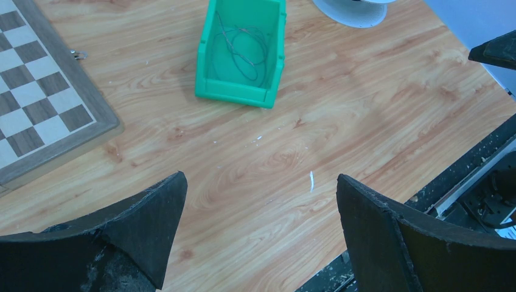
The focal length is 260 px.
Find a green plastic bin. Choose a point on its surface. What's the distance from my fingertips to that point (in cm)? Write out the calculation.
Where the fingertips would meet: at (260, 179), depth ≈ 14.9 cm
Green plastic bin: at (234, 94), depth ≈ 39.5 cm
Ahead = object depth − fingertip depth = 39.5 − 14.9 = 24.6 cm
Right of the fingertips ≈ -4.1 cm
Down from the fingertips ≈ -9.8 cm
Total distance = √(ahead² + right² + down²) = √(24.6² + (-4.1)² + (-9.8)²) = 26.8 cm
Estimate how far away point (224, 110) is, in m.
0.423
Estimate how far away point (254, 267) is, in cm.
34.8
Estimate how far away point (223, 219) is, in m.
0.362
